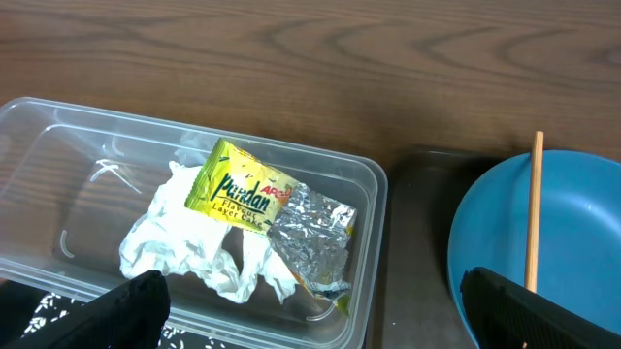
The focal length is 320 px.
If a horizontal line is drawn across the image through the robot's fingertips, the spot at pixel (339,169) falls above it.
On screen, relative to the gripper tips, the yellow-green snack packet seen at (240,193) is higher.
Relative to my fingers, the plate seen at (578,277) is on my right.
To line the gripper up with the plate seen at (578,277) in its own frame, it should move 0.229 m right and 0.126 m down.
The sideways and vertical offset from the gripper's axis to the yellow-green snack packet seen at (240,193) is 0.055 m left and 0.047 m down.
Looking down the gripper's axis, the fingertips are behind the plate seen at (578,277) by 0.132 m.
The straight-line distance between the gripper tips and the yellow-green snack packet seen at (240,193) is 0.157 m.
